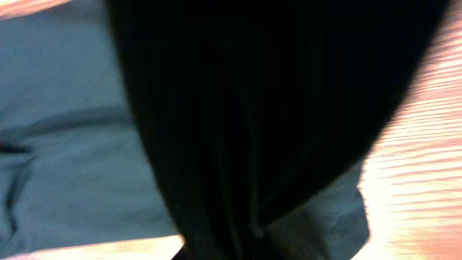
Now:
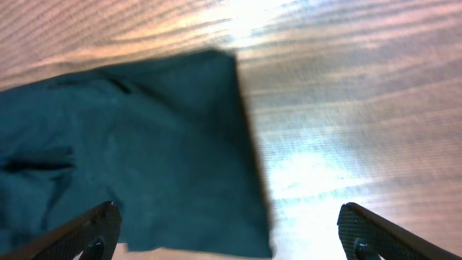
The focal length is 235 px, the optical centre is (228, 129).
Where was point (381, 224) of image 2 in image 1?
on the gripper
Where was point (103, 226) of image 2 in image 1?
on the gripper
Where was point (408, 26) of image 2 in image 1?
out of view
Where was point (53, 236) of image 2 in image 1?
on the gripper
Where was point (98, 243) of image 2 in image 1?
on the gripper
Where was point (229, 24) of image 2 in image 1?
out of view
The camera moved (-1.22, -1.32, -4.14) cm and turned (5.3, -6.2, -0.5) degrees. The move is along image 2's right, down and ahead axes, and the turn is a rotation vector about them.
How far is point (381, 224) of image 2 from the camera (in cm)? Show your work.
Match in image 1: it moves with the camera, so can't triangulate
Depth ~ 7.1 cm
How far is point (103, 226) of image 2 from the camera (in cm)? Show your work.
Match in image 1: it moves with the camera, so can't triangulate
Depth ~ 8.3 cm
